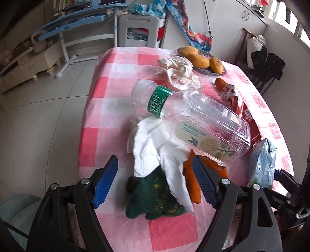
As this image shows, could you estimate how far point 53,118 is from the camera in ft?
1.922

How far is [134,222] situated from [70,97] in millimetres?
890

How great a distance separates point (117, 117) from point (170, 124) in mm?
75

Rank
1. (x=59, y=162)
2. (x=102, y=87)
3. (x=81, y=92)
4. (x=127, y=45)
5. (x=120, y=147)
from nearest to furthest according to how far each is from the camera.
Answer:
(x=120, y=147)
(x=102, y=87)
(x=59, y=162)
(x=81, y=92)
(x=127, y=45)

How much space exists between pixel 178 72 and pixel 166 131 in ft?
0.412

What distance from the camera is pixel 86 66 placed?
0.910 m

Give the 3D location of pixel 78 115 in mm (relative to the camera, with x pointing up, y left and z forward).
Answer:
(67, 469, 627)

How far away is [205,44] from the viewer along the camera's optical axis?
0.853 meters

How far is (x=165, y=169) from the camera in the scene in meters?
0.116

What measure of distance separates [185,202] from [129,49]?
346 mm

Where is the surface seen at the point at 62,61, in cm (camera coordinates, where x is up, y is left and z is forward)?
(71.8, 102.8, 89.3)

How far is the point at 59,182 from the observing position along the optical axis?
0.405 m

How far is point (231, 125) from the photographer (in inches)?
4.37

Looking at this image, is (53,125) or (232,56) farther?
(232,56)

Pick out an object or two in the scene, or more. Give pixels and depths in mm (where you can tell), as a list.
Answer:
- dark green peel [153,199]: 97 mm
- pink checked table [108,116]: 158 mm
- empty clear bottle [190,118]
- grey stool [137,21]
- orange peel [190,184]: 114 mm
- white tissue [159,147]: 130 mm

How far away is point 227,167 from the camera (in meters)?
0.142

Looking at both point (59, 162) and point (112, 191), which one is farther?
point (59, 162)

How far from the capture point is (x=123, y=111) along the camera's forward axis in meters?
0.167
